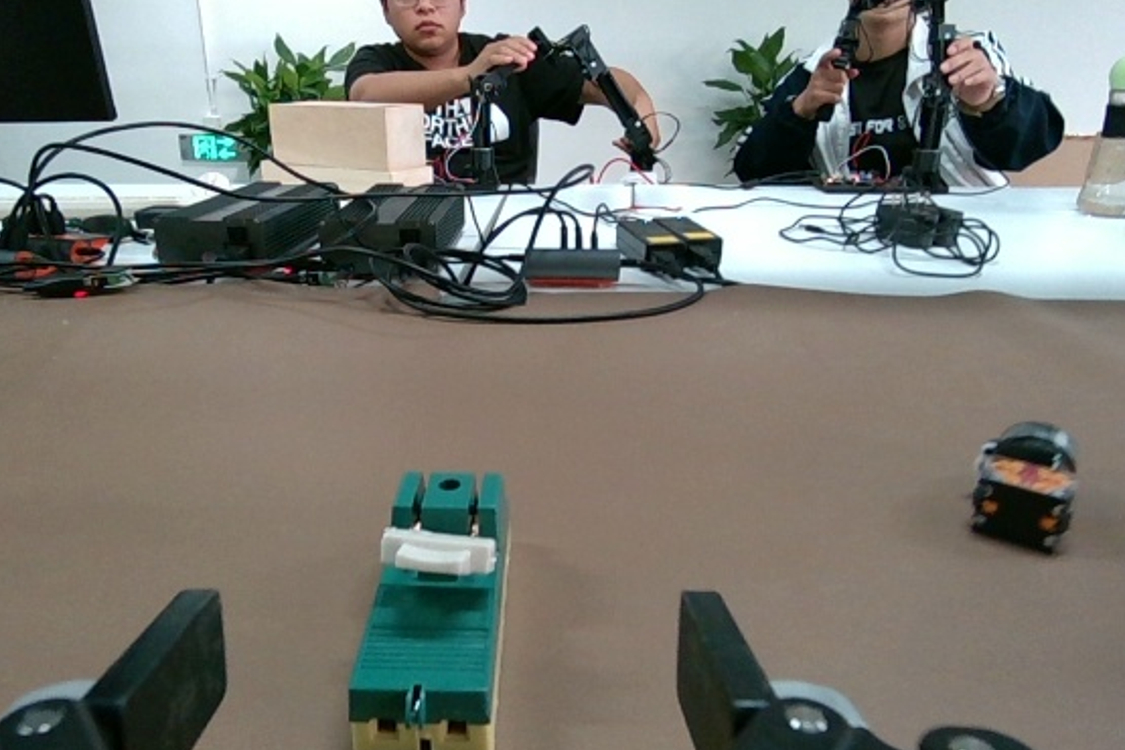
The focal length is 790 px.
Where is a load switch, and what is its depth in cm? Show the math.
Location: (434, 613)
Edge pixels: (372, 612), (504, 621)
Size in pixels = √((504 - 372)² + (621 - 612)²) = 132 px
Physical size ≈ 4.4 cm
Distance from the camera = focal length × physical size / size in pixels = 790 × 4.4 / 132 = 26.3 cm
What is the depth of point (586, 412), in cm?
48.7
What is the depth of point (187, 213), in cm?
82.6
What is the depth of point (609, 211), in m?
1.115
